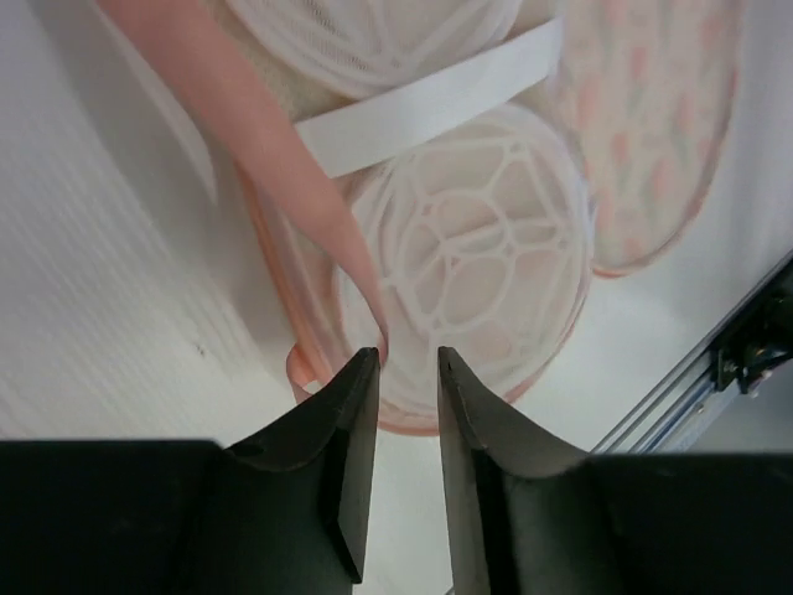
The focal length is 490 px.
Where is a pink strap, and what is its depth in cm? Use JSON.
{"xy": [248, 124], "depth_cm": 16.9}
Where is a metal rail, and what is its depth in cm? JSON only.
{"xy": [694, 372], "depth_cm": 47.9}
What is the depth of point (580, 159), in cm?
29.0
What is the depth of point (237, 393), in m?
0.214
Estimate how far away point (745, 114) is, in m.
0.385
